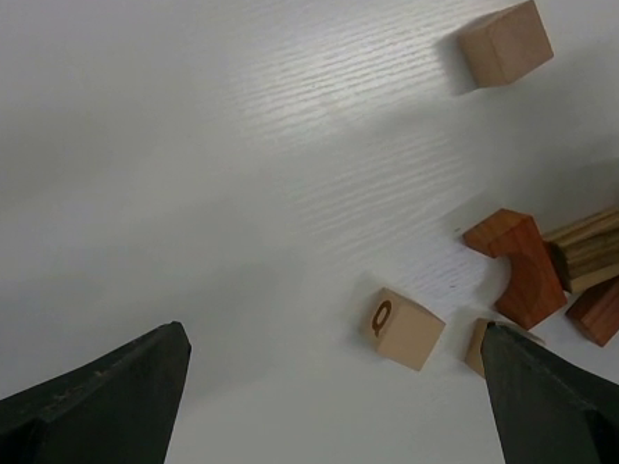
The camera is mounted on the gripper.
**Dragging the tan cube at [507, 45] to the left in the image: away from the centre or toward the centre?**
toward the centre

**If the light tan wooden block at [401, 329] and the reddish-brown arch block at [535, 296] swapped places, which way would the reddish-brown arch block at [535, 296] have to move across the image, right or left?**
left

**Would the reddish-brown arch block at [535, 296] survive a crop that discards everything to the left of the gripper?**
yes

**In the camera's view, should the gripper head left or right to get from the tan cube at [507, 45] to the light tan wooden block at [401, 329]?**
left

